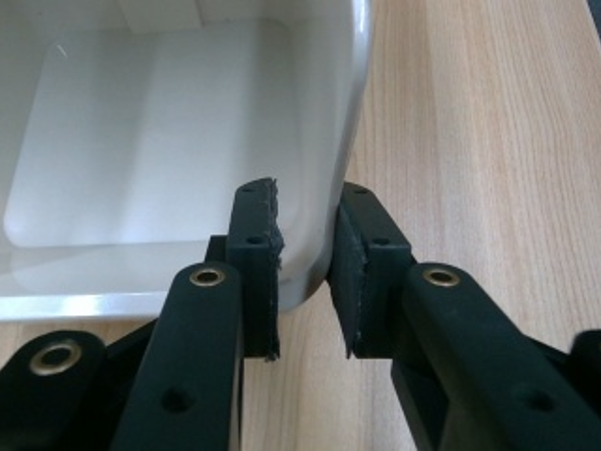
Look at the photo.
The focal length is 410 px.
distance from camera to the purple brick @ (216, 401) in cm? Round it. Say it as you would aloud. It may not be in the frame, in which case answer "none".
none
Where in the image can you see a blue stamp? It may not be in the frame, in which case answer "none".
none
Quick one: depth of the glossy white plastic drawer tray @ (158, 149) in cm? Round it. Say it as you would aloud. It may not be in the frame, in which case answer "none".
Nineteen centimetres.
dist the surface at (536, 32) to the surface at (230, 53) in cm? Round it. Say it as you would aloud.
Sixteen centimetres.
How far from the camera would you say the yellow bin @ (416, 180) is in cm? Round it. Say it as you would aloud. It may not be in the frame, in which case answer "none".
none
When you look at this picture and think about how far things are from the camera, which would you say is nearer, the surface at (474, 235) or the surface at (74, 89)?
The surface at (474, 235).
